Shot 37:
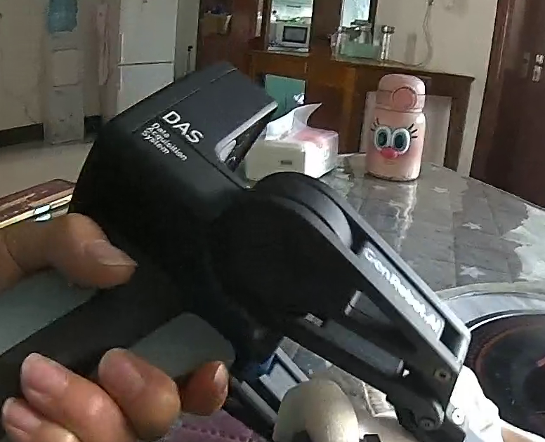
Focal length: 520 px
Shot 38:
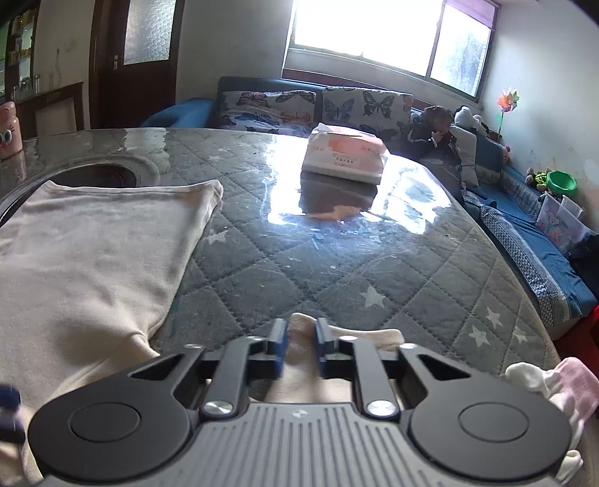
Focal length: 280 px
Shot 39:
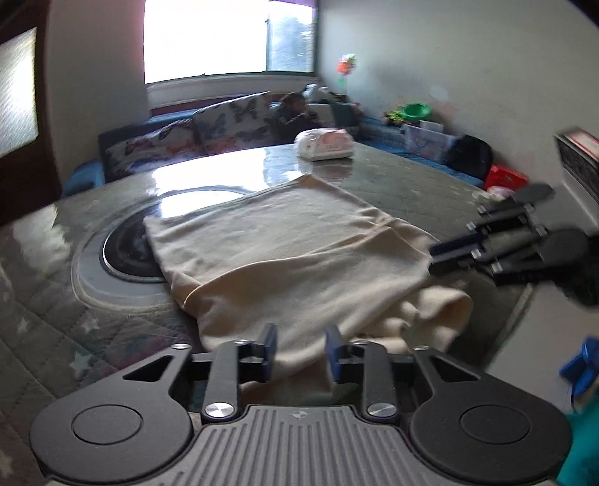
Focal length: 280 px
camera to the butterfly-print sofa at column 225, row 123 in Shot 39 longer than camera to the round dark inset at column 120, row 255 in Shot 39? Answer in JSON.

{"answer": true}

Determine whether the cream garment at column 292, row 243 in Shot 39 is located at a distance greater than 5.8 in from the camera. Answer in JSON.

{"answer": true}

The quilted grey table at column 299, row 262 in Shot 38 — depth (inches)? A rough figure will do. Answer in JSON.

{"answer_in": 9}

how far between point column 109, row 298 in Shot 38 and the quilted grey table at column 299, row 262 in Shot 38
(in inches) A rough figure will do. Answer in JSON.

{"answer_in": 6}

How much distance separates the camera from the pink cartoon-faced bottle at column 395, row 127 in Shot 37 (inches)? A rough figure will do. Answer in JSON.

{"answer_in": 28}

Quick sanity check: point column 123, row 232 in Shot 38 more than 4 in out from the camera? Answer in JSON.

{"answer": true}

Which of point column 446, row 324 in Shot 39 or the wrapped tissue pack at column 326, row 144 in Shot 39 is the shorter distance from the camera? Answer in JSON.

{"answer": "point column 446, row 324 in Shot 39"}

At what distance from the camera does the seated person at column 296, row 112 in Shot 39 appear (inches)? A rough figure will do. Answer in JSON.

{"answer_in": 76}

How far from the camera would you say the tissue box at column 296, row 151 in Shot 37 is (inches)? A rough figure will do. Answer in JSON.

{"answer_in": 26}

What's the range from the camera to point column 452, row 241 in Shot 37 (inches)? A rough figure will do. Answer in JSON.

{"answer_in": 21}

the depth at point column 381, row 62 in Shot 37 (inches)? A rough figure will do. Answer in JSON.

{"answer_in": 92}

